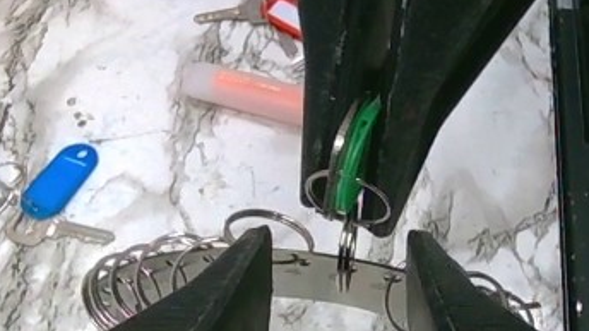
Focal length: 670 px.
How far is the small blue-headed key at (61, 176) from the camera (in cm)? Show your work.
Real size ≈ 4.7 cm
Edge pixels: (30, 216), (87, 145)
Apparent size = √((87 - 30)² + (216 - 145)²) = 91 px
Distance = focal length · real size / apparent size = 670 · 4.7 / 91 = 34.6 cm
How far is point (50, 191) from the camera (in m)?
0.338
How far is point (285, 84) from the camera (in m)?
0.370
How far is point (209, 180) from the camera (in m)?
0.350
